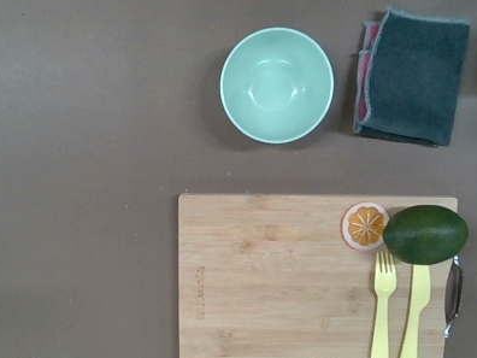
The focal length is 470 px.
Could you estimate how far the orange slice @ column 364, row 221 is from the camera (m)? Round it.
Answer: Somewhere near 0.55 m.
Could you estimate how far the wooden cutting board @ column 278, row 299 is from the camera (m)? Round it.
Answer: Somewhere near 0.57 m.
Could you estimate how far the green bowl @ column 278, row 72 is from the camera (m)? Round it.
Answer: Somewhere near 0.53 m.
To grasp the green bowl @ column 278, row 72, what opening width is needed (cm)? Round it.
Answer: 12 cm, roughly.
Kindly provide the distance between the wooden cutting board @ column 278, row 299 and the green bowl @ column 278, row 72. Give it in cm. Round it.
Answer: roughly 27 cm
